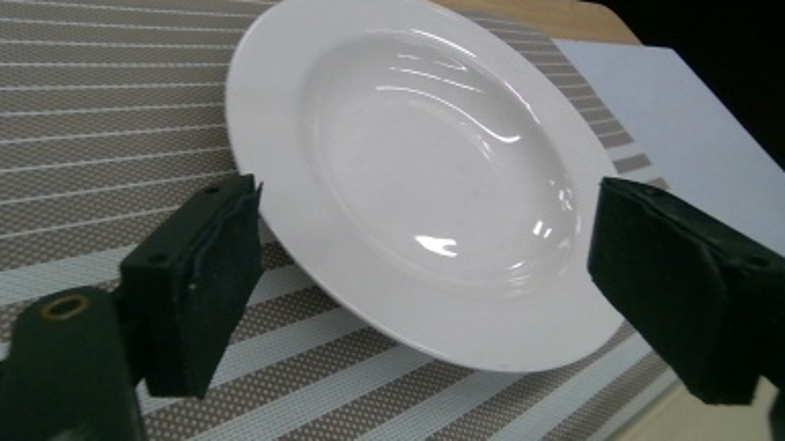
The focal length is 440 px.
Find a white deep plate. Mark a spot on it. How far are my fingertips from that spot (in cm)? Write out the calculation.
Where the fingertips would meet: at (420, 221), depth ~ 11.2 cm
White deep plate: at (424, 156), depth ~ 23.5 cm
Ahead = object depth - fingertip depth = 23.5 - 11.2 = 12.3 cm
Right of the fingertips ~ 1.4 cm
Down from the fingertips ~ -2.7 cm
Distance = sqrt(ahead**2 + right**2 + down**2) = sqrt(12.3**2 + 1.4**2 + (-2.7)**2) = 12.7 cm
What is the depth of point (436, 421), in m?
0.165
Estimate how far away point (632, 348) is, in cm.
23.1
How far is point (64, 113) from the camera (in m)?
0.172
